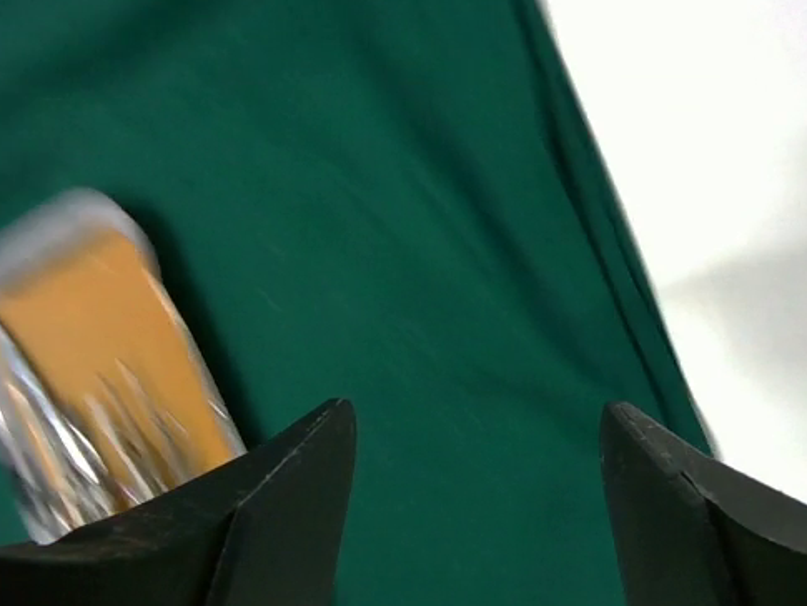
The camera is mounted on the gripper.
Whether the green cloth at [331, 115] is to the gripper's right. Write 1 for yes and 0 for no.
0
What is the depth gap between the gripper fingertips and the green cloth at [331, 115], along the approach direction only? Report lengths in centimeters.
16.1 cm in the pointing direction.
